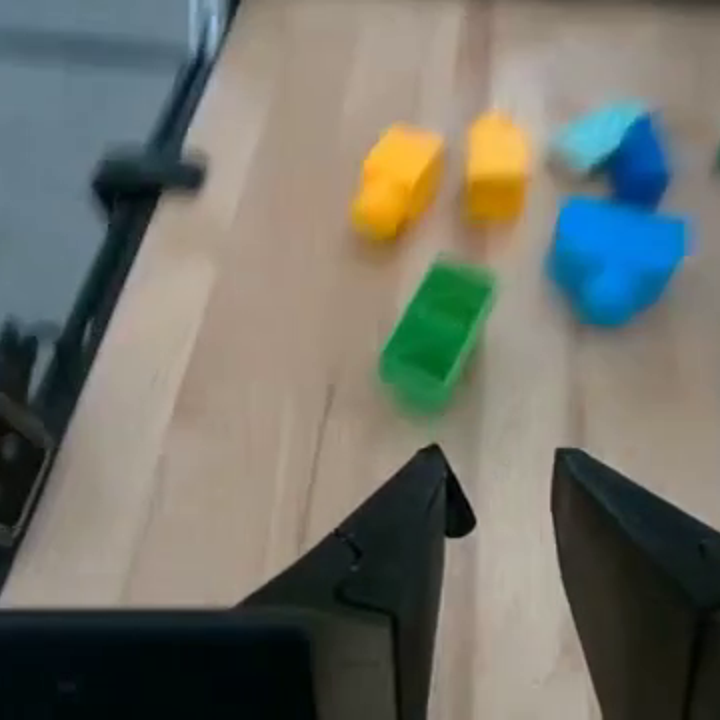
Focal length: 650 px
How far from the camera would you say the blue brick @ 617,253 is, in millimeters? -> 317
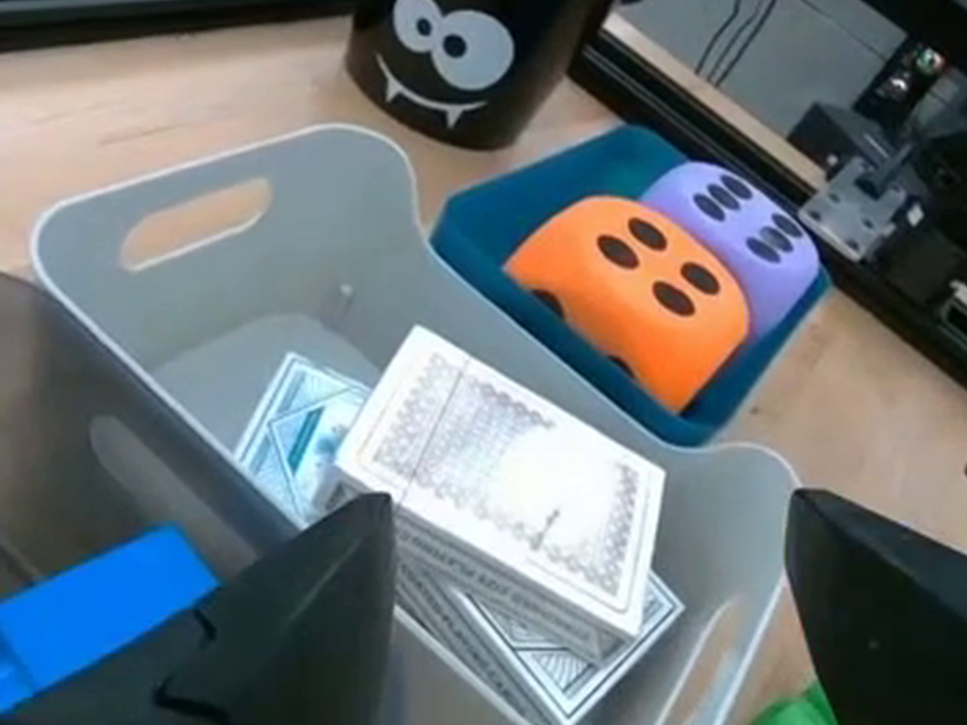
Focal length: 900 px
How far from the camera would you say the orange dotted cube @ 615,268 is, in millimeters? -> 310
